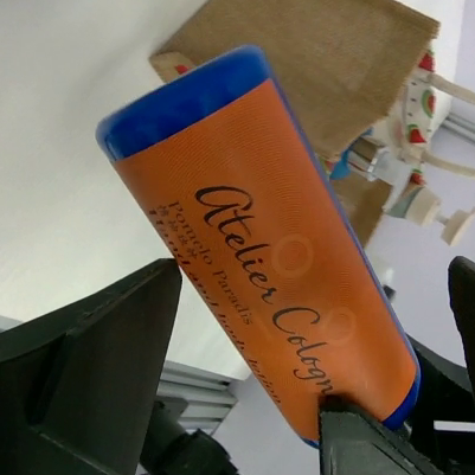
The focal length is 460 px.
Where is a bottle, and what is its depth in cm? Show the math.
Position in the image: (278, 268)
Opposite edges: (202, 297), (346, 222)
Size in pixels = sqrt((346 - 202)**2 + (297 - 222)**2) = 162 px
Physical size ~ 4.8 cm
Distance from the camera = focal length * physical size / size in pixels = 460 * 4.8 / 162 = 13.6 cm
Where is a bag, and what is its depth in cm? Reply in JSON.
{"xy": [329, 37], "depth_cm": 32.6}
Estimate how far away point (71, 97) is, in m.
0.29
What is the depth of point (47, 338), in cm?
8.4
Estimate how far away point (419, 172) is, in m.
0.46
